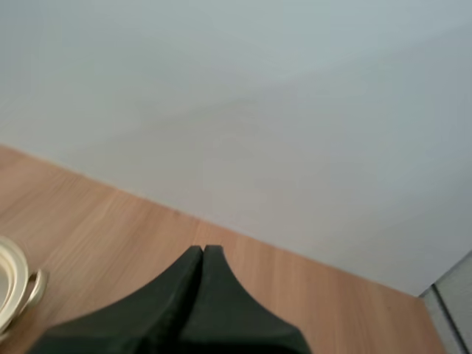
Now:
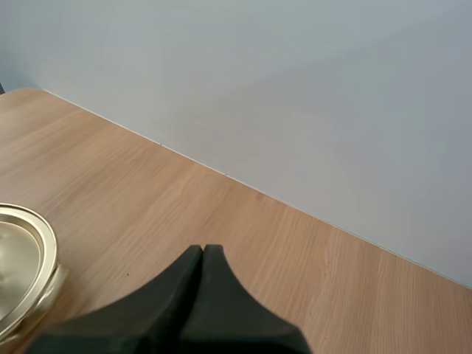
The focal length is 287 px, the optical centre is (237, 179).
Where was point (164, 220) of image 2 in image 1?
[90, 240]
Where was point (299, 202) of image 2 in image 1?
[210, 215]
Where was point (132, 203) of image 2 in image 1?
[57, 227]
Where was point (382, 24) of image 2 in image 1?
[253, 83]
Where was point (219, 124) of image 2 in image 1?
[138, 153]
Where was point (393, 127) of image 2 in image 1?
[270, 152]
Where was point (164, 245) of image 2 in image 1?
[92, 260]
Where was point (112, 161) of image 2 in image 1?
[32, 191]
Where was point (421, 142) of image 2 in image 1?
[289, 162]
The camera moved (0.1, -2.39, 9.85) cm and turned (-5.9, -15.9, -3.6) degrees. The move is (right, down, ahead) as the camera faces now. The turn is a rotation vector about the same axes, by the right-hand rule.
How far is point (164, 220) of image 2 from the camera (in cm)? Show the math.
Same point in image 1: (90, 240)
Lens distortion: small
Without the rotation = (90, 240) rotated by (5.9, 15.9, 3.6) degrees = (179, 199)
Parallax in y = 199 - 220 = -21 px
Pixels from centre = 199 - 179 = 20 px
Depth = (focal length * move down - pixels from centre * move ahead) / parallax = (287 * (-2.39) - 20 * 9.85) / (-21) = (-685.93 - 197) / (-21) = -882.93 / (-21) = 42.0 cm
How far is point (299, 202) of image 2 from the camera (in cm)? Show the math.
Same point in image 1: (210, 215)
Lens distortion: small
Without the rotation = (210, 215) rotated by (5.9, 15.9, 3.6) degrees = (289, 186)
Parallax in y = 186 - 202 = -16 px
Pixels from centre = 186 - 179 = 7 px
Depth = (focal length * move down - pixels from centre * move ahead) / parallax = (287 * (-2.39) - 7 * 9.85) / (-16) = (-685.93 - 68.95) / (-16) = -754.88 / (-16) = 47.2 cm
